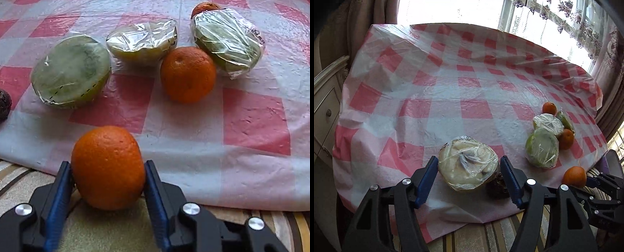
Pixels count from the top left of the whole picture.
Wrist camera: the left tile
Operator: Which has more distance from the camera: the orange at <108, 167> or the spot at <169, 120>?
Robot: I'd go with the spot at <169, 120>.
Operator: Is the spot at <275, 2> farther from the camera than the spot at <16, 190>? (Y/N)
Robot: Y
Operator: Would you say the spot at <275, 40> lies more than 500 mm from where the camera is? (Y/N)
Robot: N
